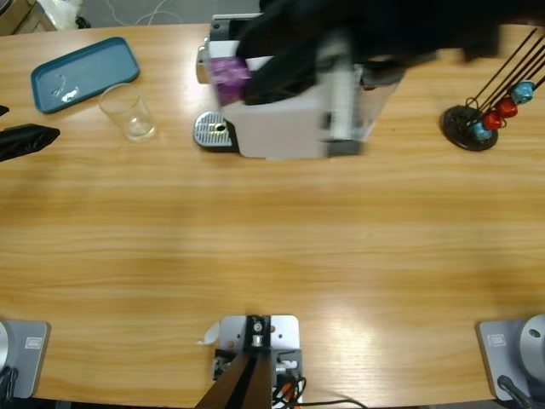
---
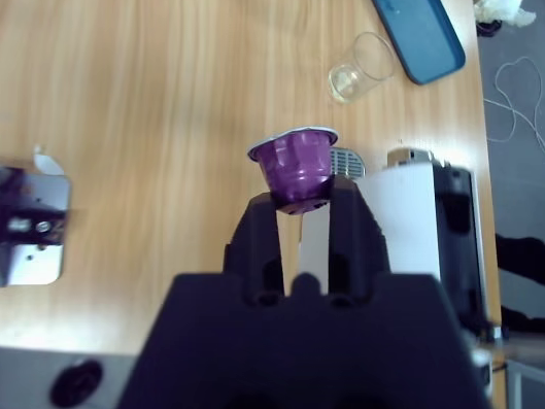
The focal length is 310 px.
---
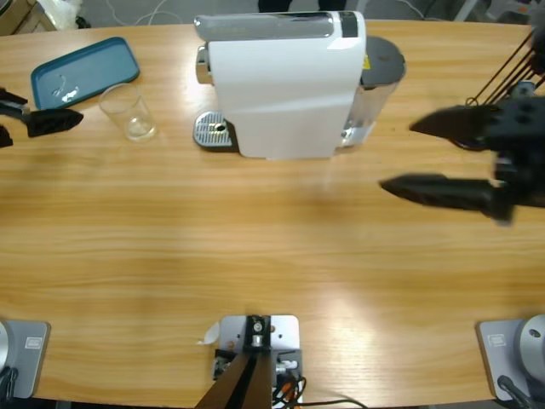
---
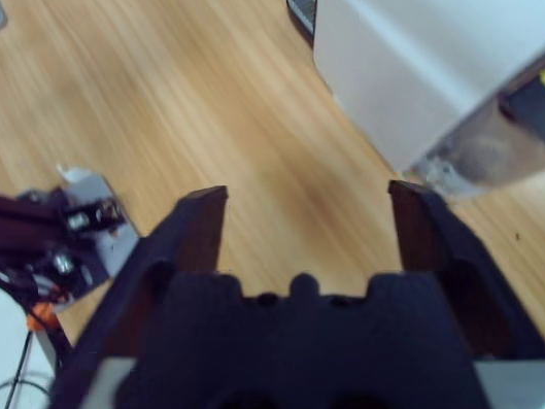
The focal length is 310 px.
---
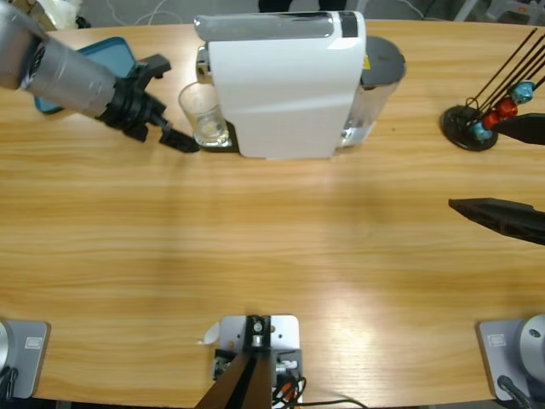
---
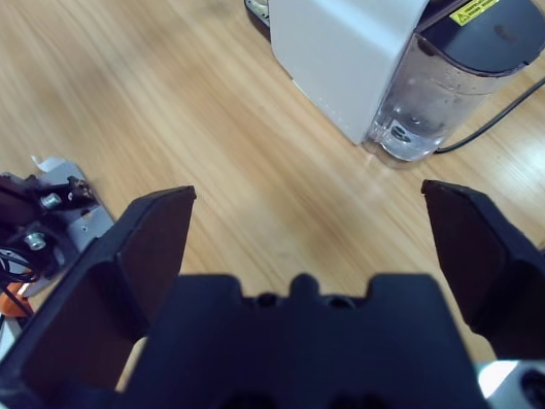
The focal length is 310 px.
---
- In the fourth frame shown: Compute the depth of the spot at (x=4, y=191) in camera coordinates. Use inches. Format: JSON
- {"answer_in": 14.2}
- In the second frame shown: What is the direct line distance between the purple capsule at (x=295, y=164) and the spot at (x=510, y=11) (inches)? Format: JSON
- {"answer_in": 71.8}
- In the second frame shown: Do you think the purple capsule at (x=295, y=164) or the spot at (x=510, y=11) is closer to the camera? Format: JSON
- {"answer": "purple capsule at (x=295, y=164)"}
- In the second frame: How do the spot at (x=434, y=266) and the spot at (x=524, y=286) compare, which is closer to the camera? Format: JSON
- {"answer": "spot at (x=434, y=266)"}
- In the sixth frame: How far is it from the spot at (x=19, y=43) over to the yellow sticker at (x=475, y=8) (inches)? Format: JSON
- {"answer_in": 21.3}
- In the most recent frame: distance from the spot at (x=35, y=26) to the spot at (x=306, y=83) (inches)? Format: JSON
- {"answer_in": 15.1}
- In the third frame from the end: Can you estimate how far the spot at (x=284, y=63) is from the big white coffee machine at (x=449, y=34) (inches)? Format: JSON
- {"answer_in": 8.9}
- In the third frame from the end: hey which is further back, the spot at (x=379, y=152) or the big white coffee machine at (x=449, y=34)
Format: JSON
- {"answer": "spot at (x=379, y=152)"}
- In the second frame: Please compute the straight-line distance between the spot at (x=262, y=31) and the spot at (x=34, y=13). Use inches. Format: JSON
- {"answer_in": 10.6}
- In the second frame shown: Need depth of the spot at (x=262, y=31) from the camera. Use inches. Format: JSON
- {"answer_in": 17.6}
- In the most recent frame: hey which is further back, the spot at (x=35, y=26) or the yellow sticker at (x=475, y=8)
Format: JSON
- {"answer": "spot at (x=35, y=26)"}
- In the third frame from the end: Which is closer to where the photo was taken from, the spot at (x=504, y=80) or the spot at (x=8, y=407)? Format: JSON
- {"answer": "spot at (x=504, y=80)"}
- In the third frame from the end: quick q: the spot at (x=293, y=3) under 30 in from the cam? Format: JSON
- {"answer": true}
